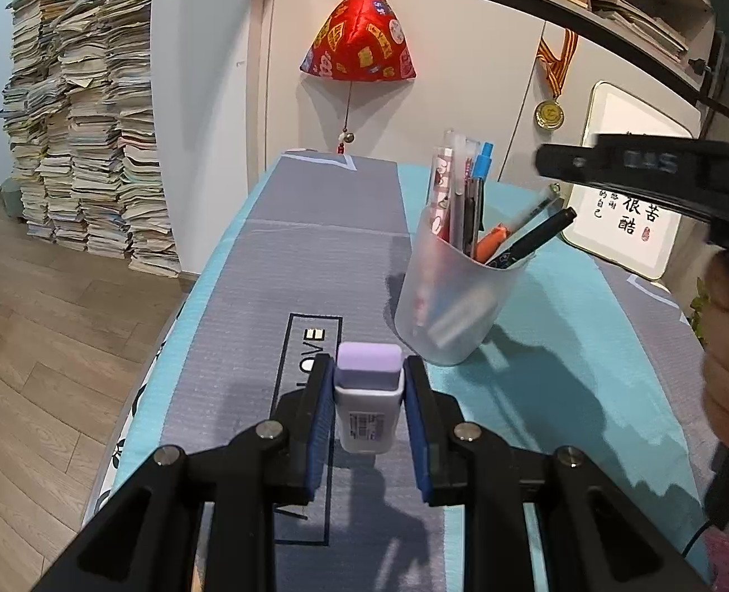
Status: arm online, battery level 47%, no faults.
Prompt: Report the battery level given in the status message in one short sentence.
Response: The battery level is 47%.

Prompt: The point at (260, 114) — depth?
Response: ~623 mm

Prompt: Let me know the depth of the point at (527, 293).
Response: ~308 mm

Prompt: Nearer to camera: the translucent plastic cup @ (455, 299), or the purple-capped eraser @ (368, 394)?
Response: the purple-capped eraser

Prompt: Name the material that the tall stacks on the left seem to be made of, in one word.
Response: Paper

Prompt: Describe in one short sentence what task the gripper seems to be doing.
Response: The gripper seems to be picking up or placing a small white item with a purple top.

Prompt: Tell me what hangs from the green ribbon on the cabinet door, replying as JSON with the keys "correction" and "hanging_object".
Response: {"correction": "The ribbon is red and yellow, not green.", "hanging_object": "gold medal"}

